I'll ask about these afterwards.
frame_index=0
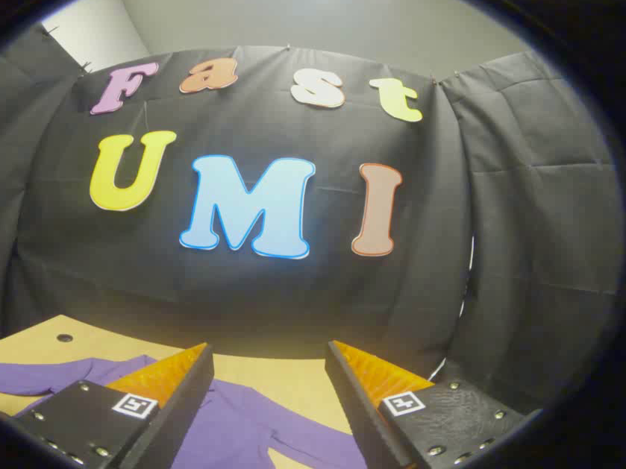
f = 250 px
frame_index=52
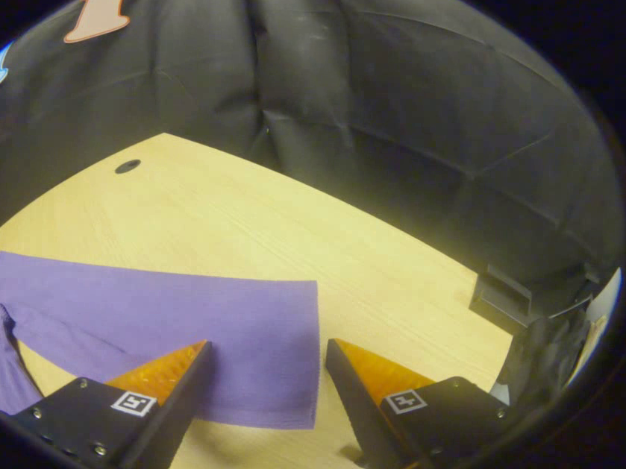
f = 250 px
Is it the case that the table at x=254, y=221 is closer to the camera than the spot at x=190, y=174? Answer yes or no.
Yes
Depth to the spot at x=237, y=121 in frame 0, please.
~60.8 cm
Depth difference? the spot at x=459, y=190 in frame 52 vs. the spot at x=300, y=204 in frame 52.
~17.4 cm
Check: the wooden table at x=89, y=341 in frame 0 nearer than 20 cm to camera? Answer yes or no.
No
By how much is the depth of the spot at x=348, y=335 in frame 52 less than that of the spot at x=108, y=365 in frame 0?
16.6 cm
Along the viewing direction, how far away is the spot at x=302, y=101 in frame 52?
~45.5 cm
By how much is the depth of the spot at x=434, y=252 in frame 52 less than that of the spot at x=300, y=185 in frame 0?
38.4 cm
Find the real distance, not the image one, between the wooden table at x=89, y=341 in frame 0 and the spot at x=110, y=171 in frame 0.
~58.0 cm
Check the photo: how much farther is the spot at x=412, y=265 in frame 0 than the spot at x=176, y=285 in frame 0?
~14.8 cm
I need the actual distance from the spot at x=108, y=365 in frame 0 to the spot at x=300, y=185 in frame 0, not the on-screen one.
~70.5 cm
